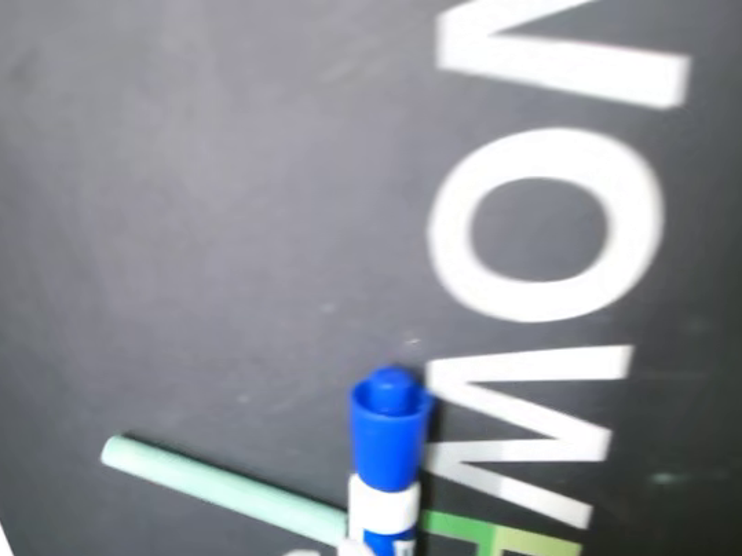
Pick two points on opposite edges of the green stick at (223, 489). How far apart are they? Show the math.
Physical span ≈ 1.1 cm
Edge pixels: (218, 505), (230, 472)
Span in the image = √((230 − 218)² + (505 − 472)²) = 35 px
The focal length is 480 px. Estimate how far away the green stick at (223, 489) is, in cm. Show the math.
Distance = focal length × physical span ÷ span in the image = 480 × 1.1 ÷ 35 = 15.1 cm
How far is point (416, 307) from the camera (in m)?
0.11
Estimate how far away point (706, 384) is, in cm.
9.6
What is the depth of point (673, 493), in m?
0.11
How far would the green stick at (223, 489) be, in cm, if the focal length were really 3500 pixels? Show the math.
Distance = focal length × physical span ÷ span in the image = 3500 × 1.1 ÷ 35 = 110.0 cm
